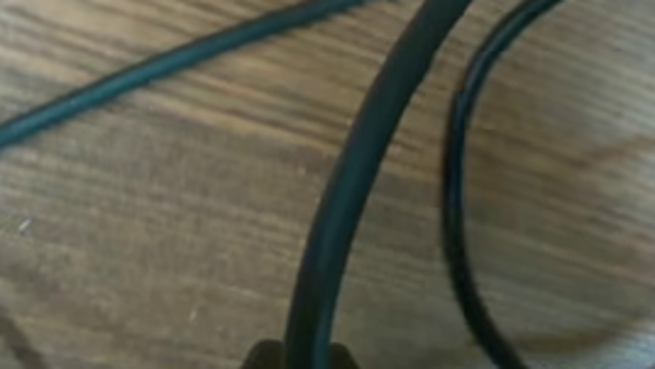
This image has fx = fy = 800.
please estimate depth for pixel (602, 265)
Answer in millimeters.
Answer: 190 millimeters.
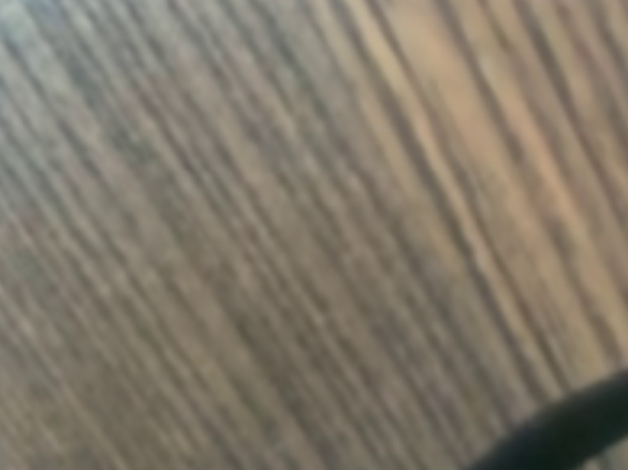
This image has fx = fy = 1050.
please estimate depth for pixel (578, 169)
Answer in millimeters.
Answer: 108 millimeters.
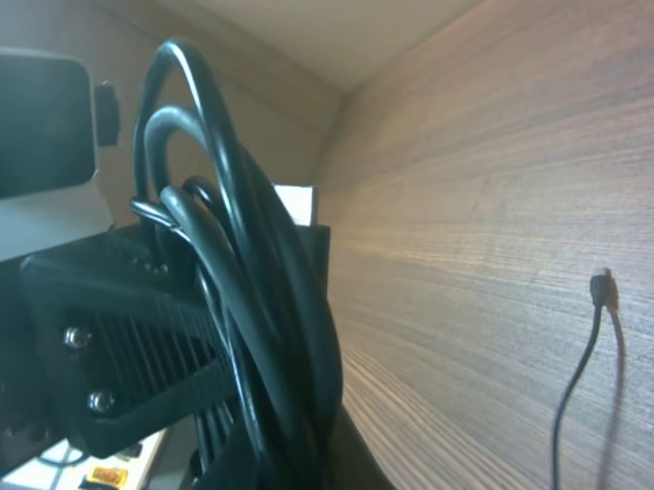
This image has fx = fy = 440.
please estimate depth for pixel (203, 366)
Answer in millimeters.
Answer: 117 millimeters.
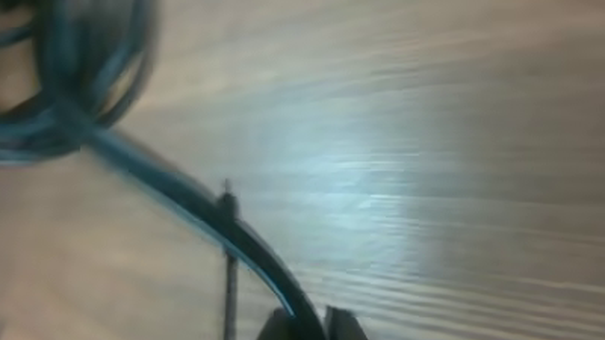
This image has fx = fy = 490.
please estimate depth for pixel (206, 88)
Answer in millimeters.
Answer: 419 millimeters.
